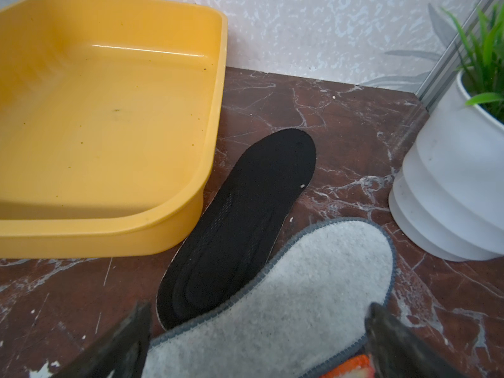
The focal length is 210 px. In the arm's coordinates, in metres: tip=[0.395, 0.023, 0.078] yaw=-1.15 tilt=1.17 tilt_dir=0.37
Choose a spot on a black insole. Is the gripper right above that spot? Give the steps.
Black insole: at (222, 255)
Going straight down, the gripper lands at: (249, 332)
Gap right in the picture ≈ -0.021 m
Gap up in the picture ≈ 0.049 m
Picture right, in the arm's axes = (cos(yaw), sin(yaw)) = (cos(-1.15), sin(-1.15)) = (0.408, -0.913)
Picture up, in the arm's axes = (-sin(yaw), cos(yaw)) = (0.913, 0.408)
Move = gap right · picture right + gap up · picture up = -0.021 · (0.408, -0.913) + 0.049 · (0.913, 0.408) = (0.036, 0.039) m
New position = tip + move = (0.395, 0.023) + (0.036, 0.039) = (0.431, 0.062) m
Distance to move = √(0.036² + 0.039²) = 0.053 m
Lined up (within 0.02 m)? 0.053 ≥ 0.02, so no
